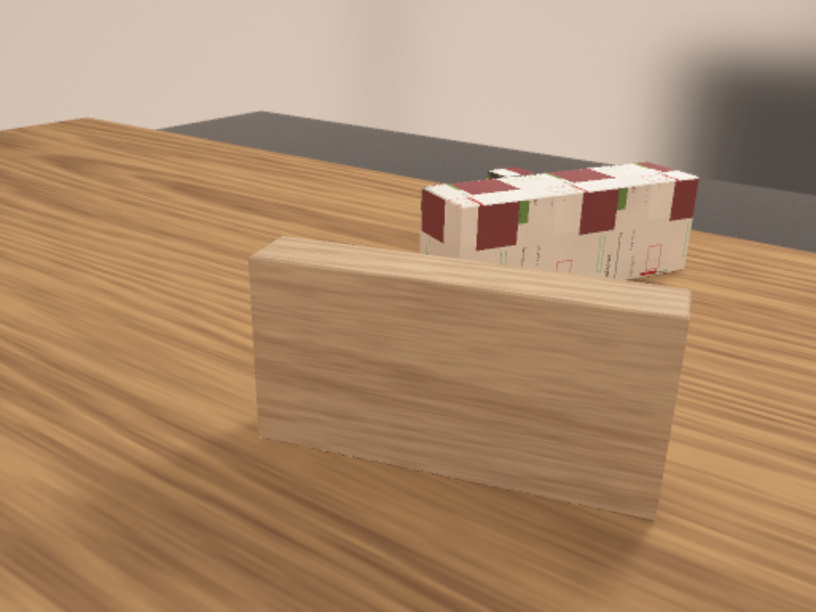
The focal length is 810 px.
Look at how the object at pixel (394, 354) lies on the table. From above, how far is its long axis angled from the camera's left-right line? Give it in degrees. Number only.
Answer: 19
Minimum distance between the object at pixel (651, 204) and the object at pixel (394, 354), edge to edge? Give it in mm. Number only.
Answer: 120
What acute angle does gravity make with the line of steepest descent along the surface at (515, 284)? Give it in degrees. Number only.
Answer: 89
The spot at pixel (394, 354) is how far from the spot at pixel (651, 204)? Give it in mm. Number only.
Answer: 249
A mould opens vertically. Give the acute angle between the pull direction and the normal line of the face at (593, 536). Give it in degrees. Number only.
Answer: 0
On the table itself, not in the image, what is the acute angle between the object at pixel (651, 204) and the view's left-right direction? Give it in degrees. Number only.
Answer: 27
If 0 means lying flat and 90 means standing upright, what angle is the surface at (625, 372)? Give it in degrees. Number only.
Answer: 90
